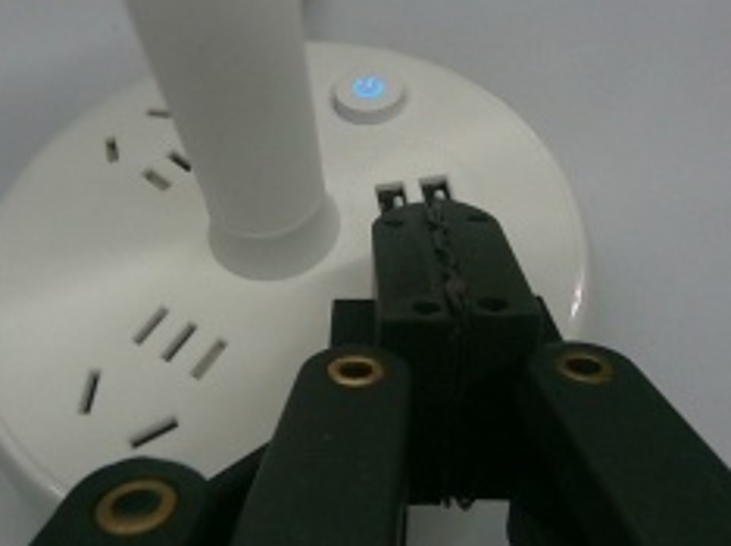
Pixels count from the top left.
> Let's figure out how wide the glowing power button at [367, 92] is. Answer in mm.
About 15 millimeters
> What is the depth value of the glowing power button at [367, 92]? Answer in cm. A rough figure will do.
About 15 centimeters
